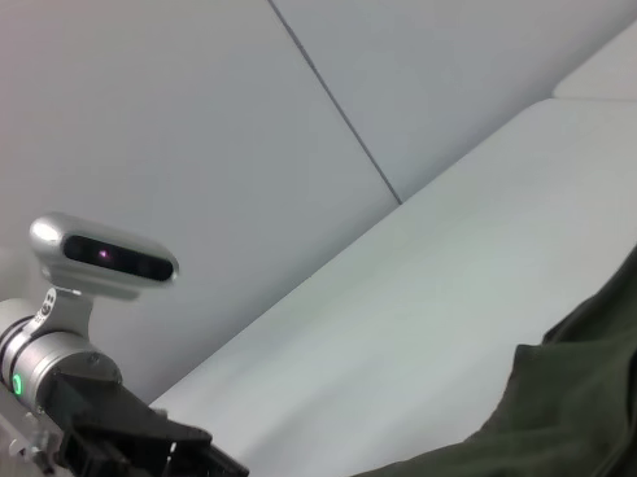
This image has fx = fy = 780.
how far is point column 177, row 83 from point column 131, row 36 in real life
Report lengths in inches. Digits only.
2.4
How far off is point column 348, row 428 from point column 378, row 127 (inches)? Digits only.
15.8
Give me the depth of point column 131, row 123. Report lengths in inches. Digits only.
32.0
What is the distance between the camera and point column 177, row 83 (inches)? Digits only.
32.2
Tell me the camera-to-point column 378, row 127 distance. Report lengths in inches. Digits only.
34.9
